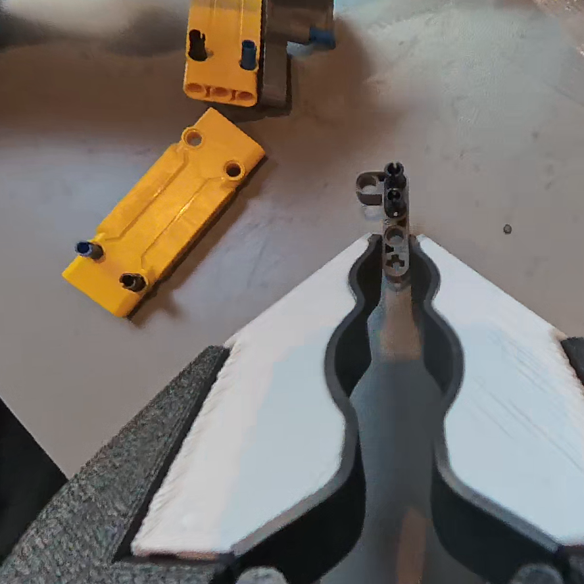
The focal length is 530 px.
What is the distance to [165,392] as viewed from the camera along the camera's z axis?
9.1 cm

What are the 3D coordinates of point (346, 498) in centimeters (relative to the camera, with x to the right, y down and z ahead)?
(0.8, 2.8, 7.0)

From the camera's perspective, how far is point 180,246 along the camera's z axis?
0.184 meters

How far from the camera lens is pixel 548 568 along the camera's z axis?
0.056 metres

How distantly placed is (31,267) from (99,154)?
0.157ft

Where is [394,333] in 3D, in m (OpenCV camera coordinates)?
(0.032, 0.013, 0.156)

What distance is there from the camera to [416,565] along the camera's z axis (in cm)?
13.5

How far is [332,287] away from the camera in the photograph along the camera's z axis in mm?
112

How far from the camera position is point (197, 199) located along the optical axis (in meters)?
0.185

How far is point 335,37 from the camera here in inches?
7.83

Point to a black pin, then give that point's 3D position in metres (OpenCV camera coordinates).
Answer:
(133, 283), at (-0.047, -0.002, 0.181)

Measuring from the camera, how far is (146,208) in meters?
0.186
